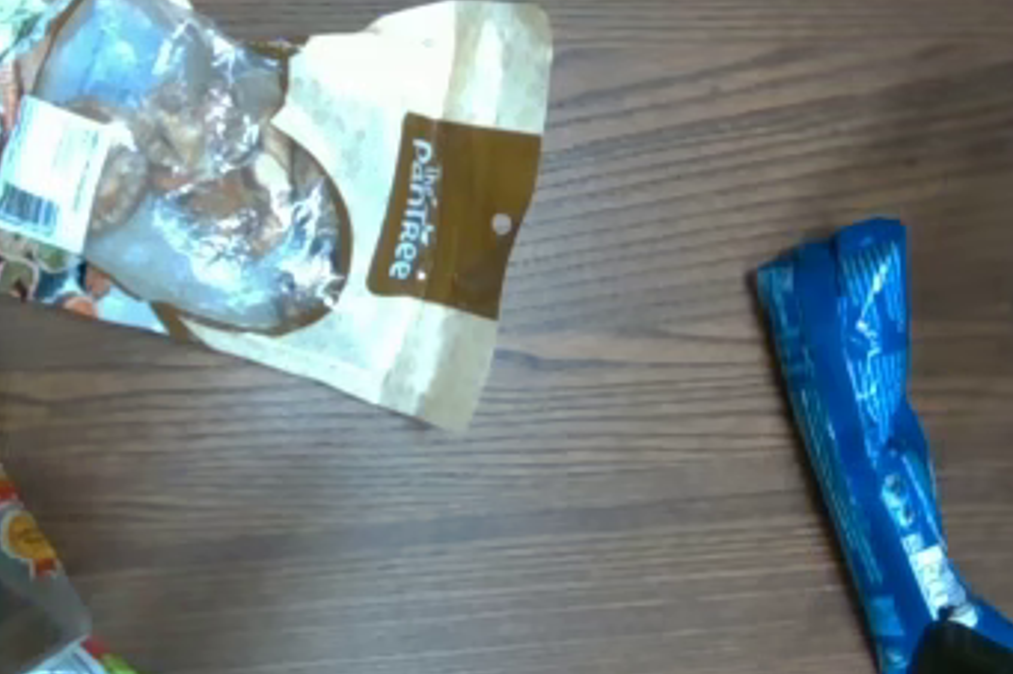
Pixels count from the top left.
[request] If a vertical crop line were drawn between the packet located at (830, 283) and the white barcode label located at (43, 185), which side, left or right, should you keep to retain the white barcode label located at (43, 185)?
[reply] left
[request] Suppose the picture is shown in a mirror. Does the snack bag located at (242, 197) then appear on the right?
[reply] yes
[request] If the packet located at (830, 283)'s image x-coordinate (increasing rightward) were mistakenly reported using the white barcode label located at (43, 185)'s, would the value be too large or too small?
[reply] too small
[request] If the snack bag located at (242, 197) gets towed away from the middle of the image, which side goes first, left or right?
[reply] left
